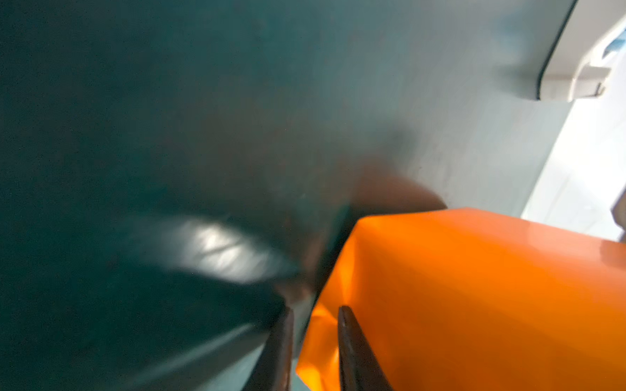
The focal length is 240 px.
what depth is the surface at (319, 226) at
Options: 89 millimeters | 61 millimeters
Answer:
89 millimeters
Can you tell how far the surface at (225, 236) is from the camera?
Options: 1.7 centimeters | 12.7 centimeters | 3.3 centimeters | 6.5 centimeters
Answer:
6.5 centimeters
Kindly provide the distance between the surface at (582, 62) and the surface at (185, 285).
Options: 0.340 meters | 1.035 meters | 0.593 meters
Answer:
0.340 meters
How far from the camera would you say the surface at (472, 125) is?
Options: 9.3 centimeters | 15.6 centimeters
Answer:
15.6 centimeters
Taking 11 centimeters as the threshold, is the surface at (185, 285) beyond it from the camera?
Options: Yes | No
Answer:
No
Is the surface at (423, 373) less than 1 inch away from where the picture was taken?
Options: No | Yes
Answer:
No
